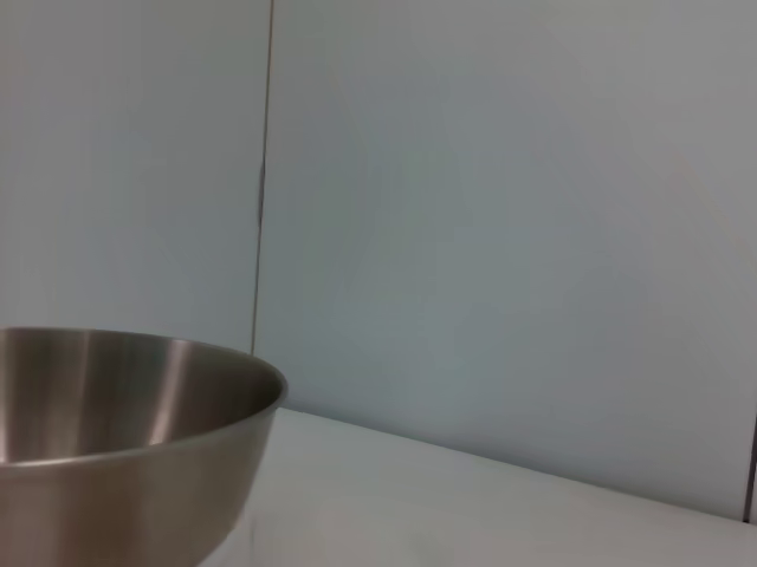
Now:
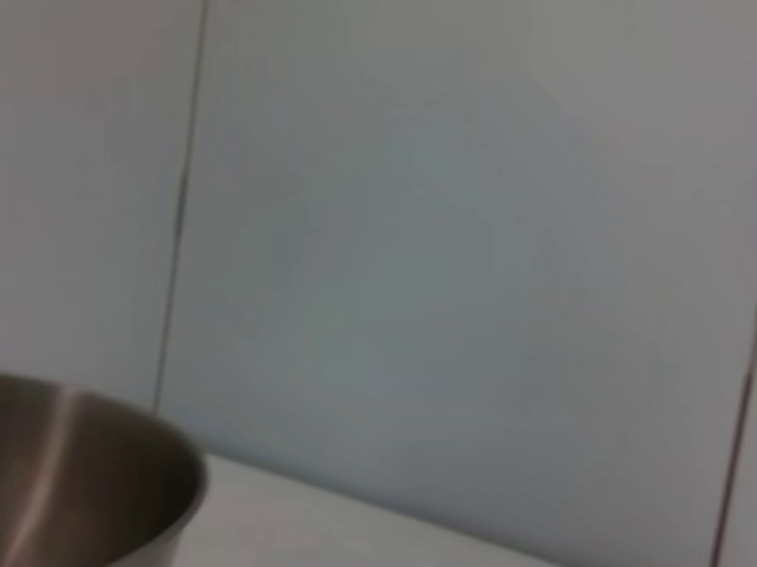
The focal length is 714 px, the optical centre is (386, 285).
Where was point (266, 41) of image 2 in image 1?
[331, 41]
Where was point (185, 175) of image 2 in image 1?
[269, 166]
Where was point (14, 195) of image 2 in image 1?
[128, 197]
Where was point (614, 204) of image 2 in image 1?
[655, 156]
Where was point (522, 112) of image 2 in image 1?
[563, 80]
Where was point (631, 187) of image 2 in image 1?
[669, 138]
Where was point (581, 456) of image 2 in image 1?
[639, 391]
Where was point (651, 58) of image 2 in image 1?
[679, 17]
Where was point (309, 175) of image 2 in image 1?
[376, 156]
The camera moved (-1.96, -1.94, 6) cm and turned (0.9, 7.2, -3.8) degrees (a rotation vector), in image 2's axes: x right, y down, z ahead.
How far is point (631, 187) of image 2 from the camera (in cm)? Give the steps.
Same point in image 1: (669, 138)
Lens distortion: small
Without the rotation = (669, 138) rotated by (-0.9, -7.2, 3.8) degrees = (577, 171)
Disparity in x = 577 − 631 = -54 px
Pixels from centre = 577 − 386 = 191 px
Depth = (focal length × move right − pixels from centre × move ahead) / disparity = (714 × (-1.96) − 191 × 6) / (-54) = (-1399.44 − 1146) / (-54) = -2545.44 / (-54) = 47.1 cm
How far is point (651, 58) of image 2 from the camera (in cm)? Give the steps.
Same point in image 1: (679, 17)
Lens distortion: small
Without the rotation = (679, 17) rotated by (-0.9, -7.2, 3.8) degrees = (593, 57)
Disparity in x = 593 − 651 = -58 px
Pixels from centre = 593 − 386 = 207 px
Depth = (focal length × move right − pixels from centre × move ahead) / disparity = (714 × (-1.96) − 207 × 6) / (-58) = (-1399.44 − 1242) / (-58) = -2641.44 / (-58) = 45.5 cm
